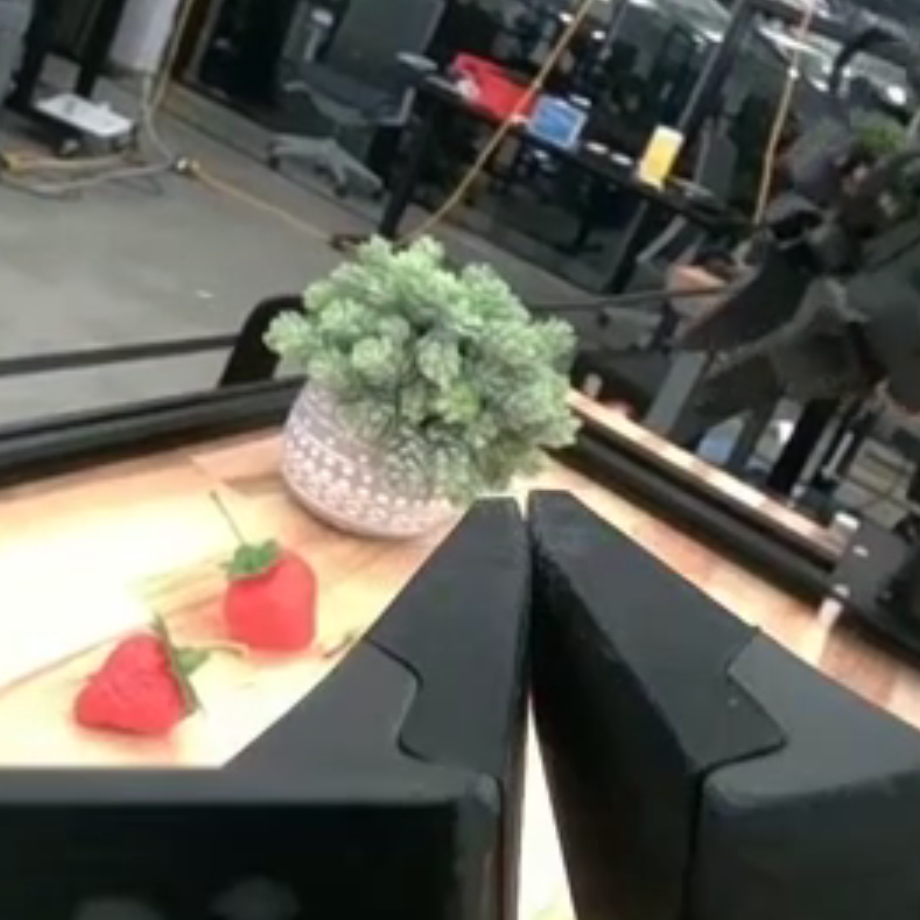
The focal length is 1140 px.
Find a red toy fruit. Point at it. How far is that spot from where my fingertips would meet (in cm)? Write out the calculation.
Where the fingertips would meet: pixel (518, 546), depth ~ 11.0 cm
Red toy fruit: pixel (134, 701), depth ~ 36.1 cm
Ahead = object depth - fingertip depth = 36.1 - 11.0 = 25.1 cm
Right of the fingertips ~ -9.9 cm
Down from the fingertips ~ 9.4 cm
Distance = sqrt(ahead**2 + right**2 + down**2) = sqrt(25.1**2 + (-9.9)**2 + 9.4**2) = 28.6 cm
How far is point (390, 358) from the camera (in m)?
0.511
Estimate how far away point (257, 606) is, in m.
0.437
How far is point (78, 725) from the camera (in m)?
0.361
